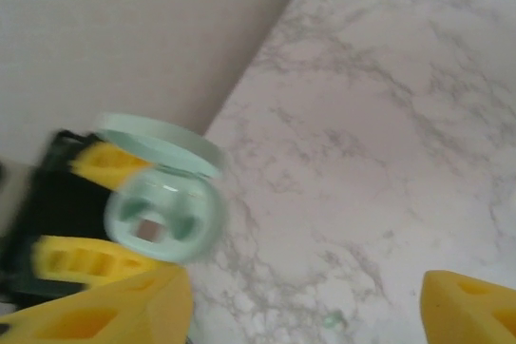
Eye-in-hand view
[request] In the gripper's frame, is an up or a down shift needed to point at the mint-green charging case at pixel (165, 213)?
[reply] The gripper should go down.
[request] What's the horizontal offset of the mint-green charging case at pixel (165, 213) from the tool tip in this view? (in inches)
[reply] It's 2.4 inches to the left.
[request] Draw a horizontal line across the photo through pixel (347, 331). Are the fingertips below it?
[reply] No.
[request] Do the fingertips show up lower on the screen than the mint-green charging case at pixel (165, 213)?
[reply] Yes.
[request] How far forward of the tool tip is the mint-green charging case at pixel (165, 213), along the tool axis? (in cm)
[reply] Looks like 6.1 centimeters.
